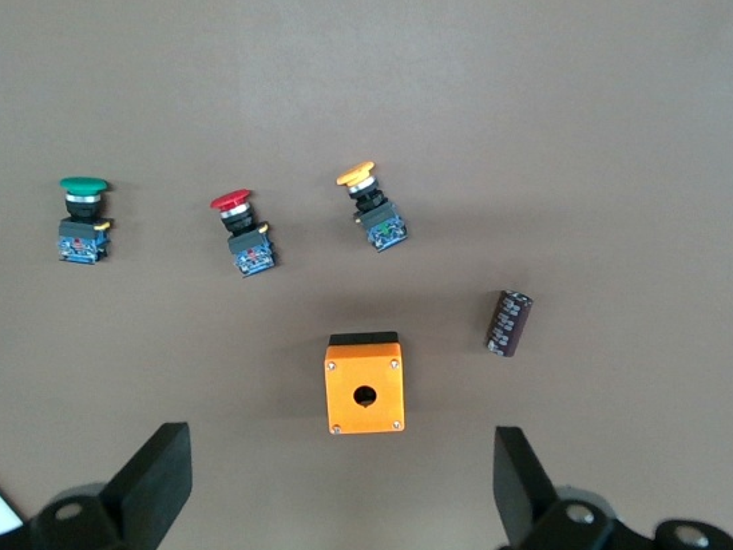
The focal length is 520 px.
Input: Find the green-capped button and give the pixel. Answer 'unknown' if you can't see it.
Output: (82, 216)
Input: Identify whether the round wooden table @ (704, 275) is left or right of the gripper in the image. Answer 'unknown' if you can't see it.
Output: unknown
